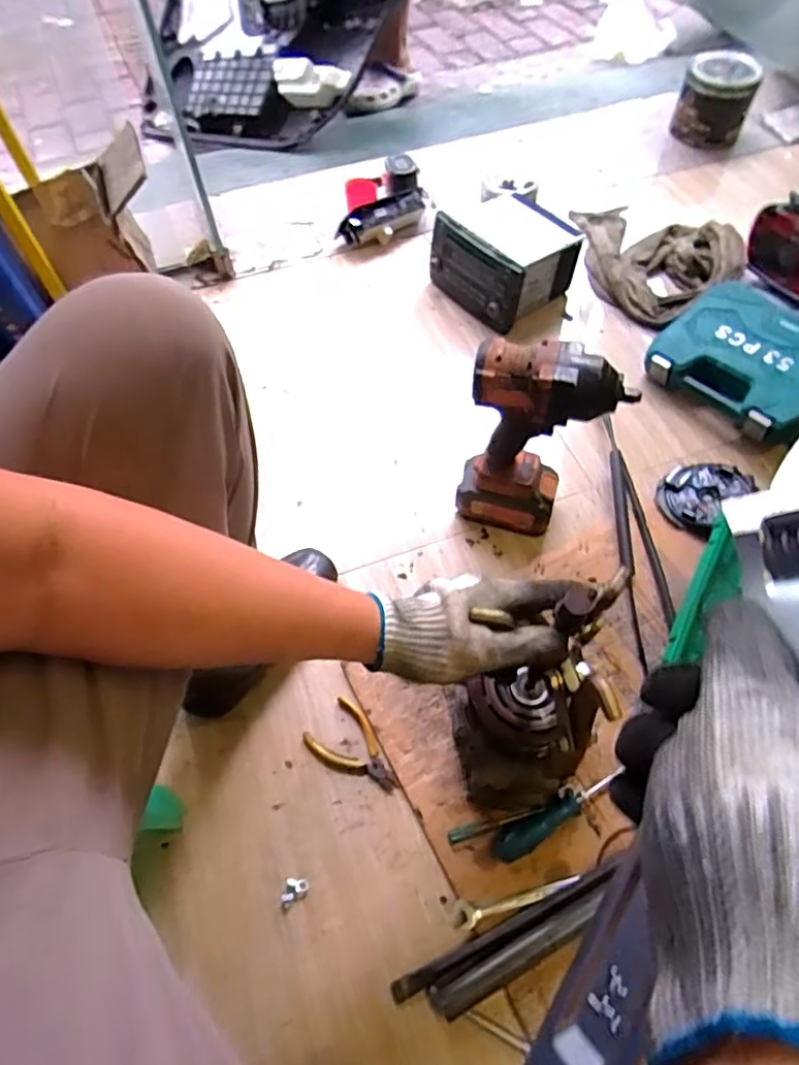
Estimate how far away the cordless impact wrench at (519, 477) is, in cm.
74.6
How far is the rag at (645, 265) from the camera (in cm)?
113.9
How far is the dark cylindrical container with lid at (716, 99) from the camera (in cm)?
139.5
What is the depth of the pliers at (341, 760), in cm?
69.3
